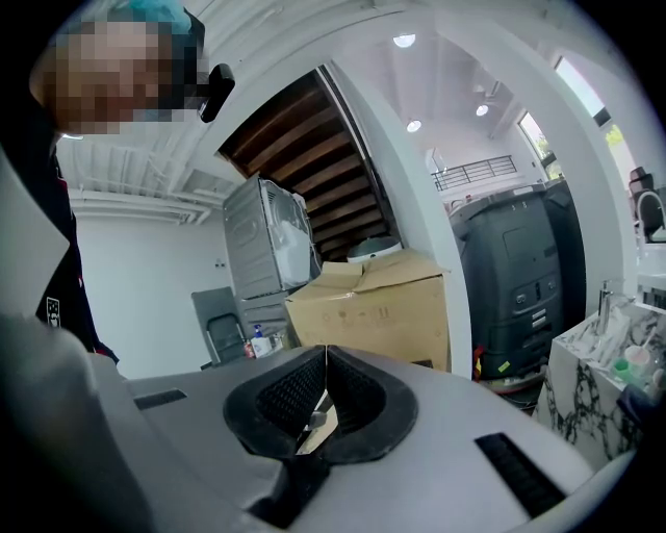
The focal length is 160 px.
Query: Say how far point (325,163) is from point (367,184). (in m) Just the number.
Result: 0.56
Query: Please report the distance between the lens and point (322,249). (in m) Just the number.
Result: 2.78
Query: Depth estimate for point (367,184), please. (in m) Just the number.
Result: 1.77
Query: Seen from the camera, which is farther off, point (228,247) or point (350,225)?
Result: point (350,225)
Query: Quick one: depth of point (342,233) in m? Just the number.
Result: 2.48
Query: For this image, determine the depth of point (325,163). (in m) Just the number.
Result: 1.63
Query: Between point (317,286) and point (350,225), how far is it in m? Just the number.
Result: 1.77
